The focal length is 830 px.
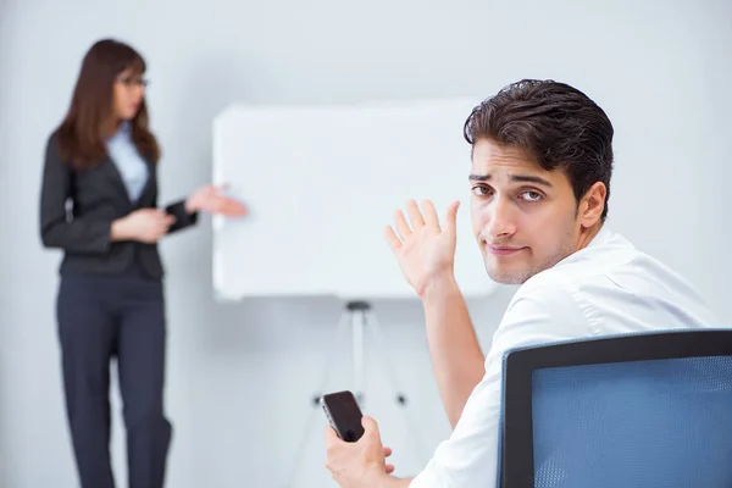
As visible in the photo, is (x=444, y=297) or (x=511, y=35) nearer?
(x=444, y=297)

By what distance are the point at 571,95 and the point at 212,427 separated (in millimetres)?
2832

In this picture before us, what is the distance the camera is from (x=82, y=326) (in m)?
2.89

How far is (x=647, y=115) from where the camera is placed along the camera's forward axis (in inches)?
139

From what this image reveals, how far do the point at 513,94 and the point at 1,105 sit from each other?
2.98m

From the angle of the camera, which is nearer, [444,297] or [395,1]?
[444,297]

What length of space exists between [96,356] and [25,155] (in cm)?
113

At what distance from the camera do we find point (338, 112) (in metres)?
3.31

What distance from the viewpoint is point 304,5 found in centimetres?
355

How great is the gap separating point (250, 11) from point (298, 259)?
110 cm

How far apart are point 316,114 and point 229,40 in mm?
562

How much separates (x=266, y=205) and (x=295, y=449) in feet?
3.53

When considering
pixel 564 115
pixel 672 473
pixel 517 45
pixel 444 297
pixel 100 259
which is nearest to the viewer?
pixel 672 473

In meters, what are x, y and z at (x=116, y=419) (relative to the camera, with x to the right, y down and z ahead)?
(-1.07, 0.75, 3.59)

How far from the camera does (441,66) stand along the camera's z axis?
354 centimetres

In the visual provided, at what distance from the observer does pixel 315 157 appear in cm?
331

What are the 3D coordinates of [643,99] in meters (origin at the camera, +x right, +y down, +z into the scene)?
(1.18, -0.61, 3.54)

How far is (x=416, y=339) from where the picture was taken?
3566 mm

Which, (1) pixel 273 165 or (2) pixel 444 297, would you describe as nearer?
(2) pixel 444 297

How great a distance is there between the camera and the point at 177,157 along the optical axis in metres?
3.56

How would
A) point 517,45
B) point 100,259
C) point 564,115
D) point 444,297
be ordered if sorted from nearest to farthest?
point 564,115 → point 444,297 → point 100,259 → point 517,45

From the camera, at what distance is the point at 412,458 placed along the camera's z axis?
3547 millimetres

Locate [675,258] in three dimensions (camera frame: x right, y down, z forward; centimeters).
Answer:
(132, 6, 357)
